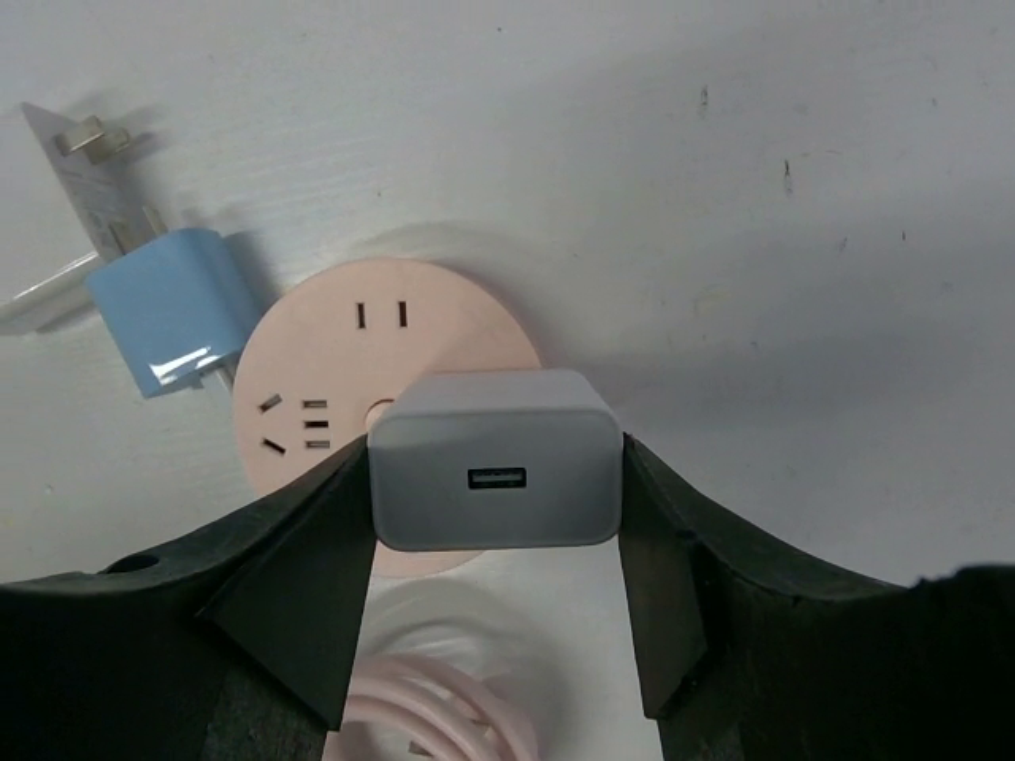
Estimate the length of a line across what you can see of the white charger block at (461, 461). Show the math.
Actual span ≈ 5.1 cm
Opposite edges: (370, 465), (621, 455)
Span in pixels = √((621 - 370)² + (465 - 455)²) = 251 px
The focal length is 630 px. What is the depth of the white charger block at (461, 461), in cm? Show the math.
Depth = focal length × actual span / span in pixels = 630 × 5.1 / 251 = 12.8 cm
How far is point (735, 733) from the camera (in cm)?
6.9
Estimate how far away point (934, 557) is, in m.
0.205
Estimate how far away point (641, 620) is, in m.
0.114
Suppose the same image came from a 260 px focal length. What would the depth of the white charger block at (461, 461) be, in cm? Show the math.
Depth = focal length × actual span / span in pixels = 260 × 5.1 / 251 = 5.3 cm
